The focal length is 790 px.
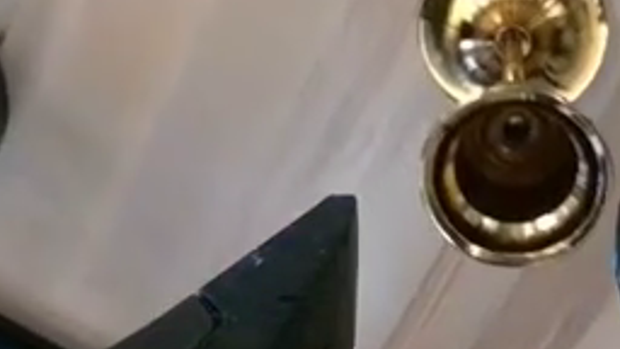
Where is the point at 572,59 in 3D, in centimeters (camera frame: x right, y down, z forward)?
(9.4, -4.1, 26.8)

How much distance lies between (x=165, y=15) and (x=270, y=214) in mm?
88

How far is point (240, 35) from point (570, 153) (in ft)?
0.628

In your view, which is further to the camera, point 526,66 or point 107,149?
point 107,149

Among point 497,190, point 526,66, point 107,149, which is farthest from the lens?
point 107,149

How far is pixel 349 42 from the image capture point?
0.291m

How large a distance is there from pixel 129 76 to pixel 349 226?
23.3 centimetres

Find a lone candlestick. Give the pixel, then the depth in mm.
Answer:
[514, 103], 129 mm

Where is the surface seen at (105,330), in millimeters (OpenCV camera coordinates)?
(-86, 66, 359)

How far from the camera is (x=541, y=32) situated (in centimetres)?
26.5

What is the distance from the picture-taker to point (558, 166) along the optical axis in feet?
0.428

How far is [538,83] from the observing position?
271 mm

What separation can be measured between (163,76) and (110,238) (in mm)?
75

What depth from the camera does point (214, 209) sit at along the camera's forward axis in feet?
1.074

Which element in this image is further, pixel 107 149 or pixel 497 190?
pixel 107 149

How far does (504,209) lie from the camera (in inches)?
5.29

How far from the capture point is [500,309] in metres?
0.314

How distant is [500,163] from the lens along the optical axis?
133mm
